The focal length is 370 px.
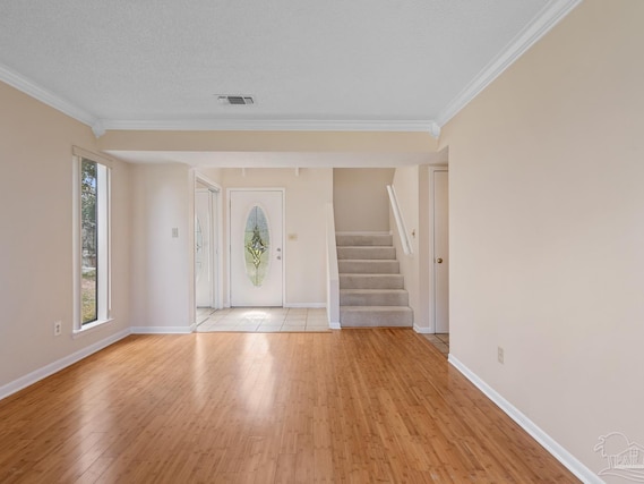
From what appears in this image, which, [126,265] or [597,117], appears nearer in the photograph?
[597,117]

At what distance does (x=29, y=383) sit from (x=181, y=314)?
5.97ft

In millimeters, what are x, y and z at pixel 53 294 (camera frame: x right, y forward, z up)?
(-2400, 3301, -466)

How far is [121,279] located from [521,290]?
427 cm

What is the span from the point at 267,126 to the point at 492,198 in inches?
91.4

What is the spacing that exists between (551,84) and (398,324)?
3627 mm

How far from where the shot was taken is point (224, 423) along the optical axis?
2425 mm

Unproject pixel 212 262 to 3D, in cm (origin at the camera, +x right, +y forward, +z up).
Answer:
(-188, 635, -35)

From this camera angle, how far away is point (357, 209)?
23.8 ft

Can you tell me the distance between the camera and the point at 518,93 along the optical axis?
2.43m

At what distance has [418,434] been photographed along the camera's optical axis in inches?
90.1

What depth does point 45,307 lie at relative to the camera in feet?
10.5

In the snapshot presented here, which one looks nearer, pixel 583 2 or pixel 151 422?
pixel 583 2

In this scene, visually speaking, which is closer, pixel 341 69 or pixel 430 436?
pixel 430 436

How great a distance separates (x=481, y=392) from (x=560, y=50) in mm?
2378

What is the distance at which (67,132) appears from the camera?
347cm

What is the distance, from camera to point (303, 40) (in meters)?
2.34

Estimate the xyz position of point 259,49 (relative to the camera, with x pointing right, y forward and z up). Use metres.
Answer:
(-0.41, 2.45, 1.27)

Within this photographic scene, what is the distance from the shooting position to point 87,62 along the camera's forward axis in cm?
263

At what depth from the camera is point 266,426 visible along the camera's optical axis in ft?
7.82

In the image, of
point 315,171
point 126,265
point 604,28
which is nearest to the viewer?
point 604,28

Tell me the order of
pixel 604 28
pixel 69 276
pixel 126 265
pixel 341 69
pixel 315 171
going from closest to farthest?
pixel 604 28 → pixel 341 69 → pixel 69 276 → pixel 126 265 → pixel 315 171

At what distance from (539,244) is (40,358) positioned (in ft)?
12.9
